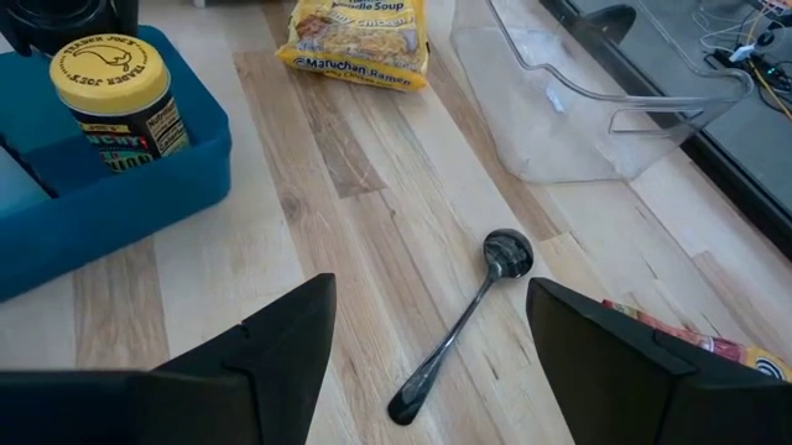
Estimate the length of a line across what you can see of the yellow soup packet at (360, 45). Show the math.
Real size: about 13.3 cm
Opposite edges: (282, 45), (427, 45)
Size in pixels = 427 - 282 = 145 px
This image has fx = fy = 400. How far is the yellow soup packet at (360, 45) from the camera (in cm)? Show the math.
Distance = focal length * real size / size in pixels = 400 * 13.3 / 145 = 36.7 cm
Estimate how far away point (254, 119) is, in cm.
34.2
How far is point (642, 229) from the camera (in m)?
0.347
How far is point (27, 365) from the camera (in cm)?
21.9
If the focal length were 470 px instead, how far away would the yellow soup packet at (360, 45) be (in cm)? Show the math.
Distance = focal length * real size / size in pixels = 470 * 13.3 / 145 = 43.1 cm
